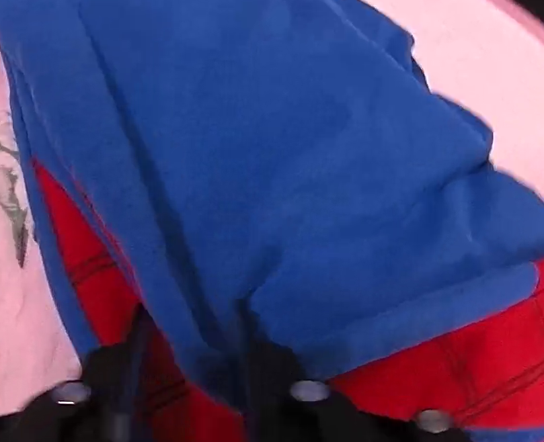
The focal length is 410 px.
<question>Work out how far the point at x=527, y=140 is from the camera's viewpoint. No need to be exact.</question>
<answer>About 23 centimeters.</answer>
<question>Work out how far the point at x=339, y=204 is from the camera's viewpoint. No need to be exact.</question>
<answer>About 14 centimeters.</answer>
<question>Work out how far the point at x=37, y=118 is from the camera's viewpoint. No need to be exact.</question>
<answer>About 14 centimeters.</answer>
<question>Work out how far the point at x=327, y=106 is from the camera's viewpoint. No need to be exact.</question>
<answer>About 15 centimeters.</answer>
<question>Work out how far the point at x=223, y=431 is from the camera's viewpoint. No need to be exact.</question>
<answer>About 10 centimeters.</answer>
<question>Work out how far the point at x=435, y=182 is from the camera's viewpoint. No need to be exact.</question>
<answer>About 15 centimeters.</answer>
